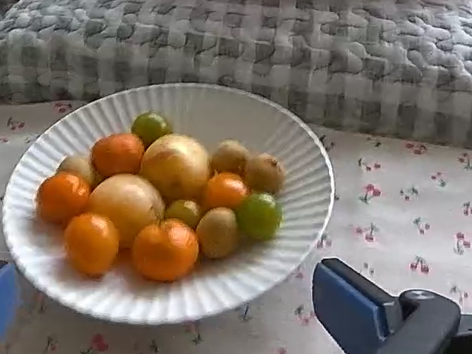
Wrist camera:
Which half of the picture would contain the fruits, left or right, after a flip that keeps the top and bottom edges where they are?
Right
Seen through the back of a slide of this image, which side holds the fruits, right or left?
Right
